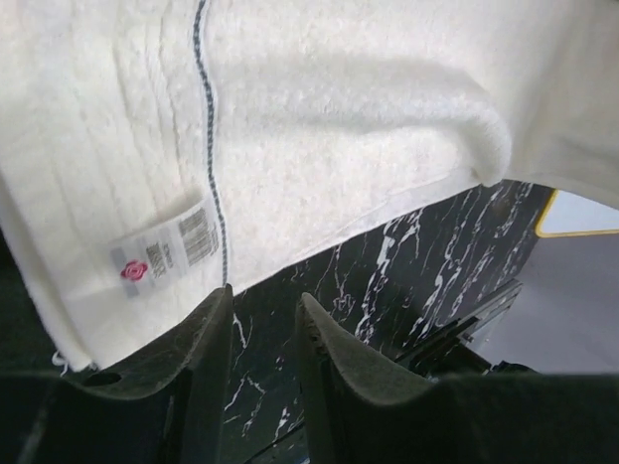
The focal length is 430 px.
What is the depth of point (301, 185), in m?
0.218
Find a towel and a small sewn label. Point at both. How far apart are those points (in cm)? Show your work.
Towel: pixel (200, 134), depth ≈ 15.9 cm
Small sewn label: pixel (153, 255), depth ≈ 15.7 cm
Difference across the image ≈ 4.8 cm
Depth difference = 15.9 - 15.7 = 0.2 cm
Distance = sqrt(difference across the image^2 + depth difference^2) = sqrt(4.8^2 + 0.2^2) = 4.8 cm
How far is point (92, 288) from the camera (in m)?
0.150
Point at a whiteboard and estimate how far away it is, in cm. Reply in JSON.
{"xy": [574, 216], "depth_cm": 54.5}
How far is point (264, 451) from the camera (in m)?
0.371
